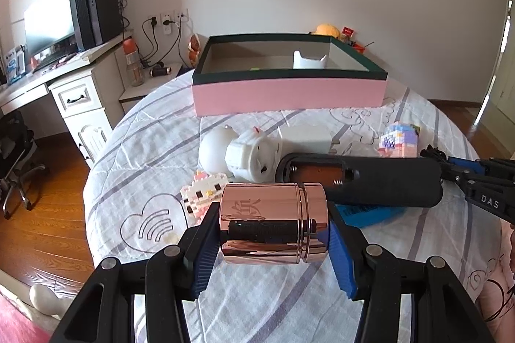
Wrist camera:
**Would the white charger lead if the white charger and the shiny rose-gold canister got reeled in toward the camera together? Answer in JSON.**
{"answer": "no"}

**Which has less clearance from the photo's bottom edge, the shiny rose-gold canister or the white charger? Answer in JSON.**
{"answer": "the shiny rose-gold canister"}

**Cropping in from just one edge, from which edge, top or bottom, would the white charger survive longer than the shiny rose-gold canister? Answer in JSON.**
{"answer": "bottom"}

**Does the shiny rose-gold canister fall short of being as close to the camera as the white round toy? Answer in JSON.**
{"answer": "no"}

